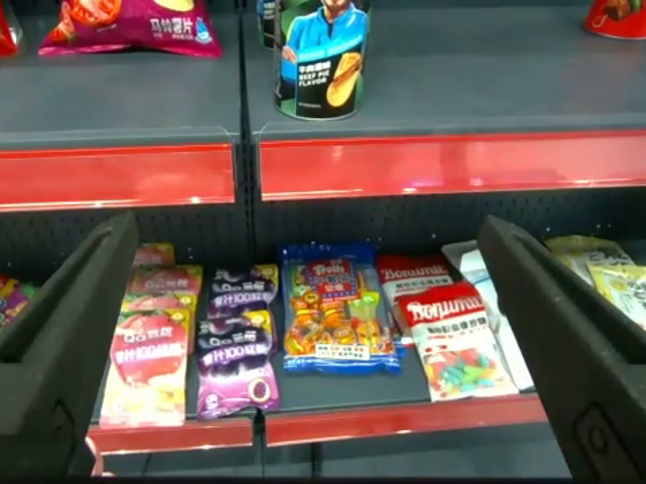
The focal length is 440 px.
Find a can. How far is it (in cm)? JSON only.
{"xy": [322, 26], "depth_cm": 27.0}
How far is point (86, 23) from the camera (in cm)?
39.1
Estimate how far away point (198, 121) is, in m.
0.308
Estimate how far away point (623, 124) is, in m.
0.300
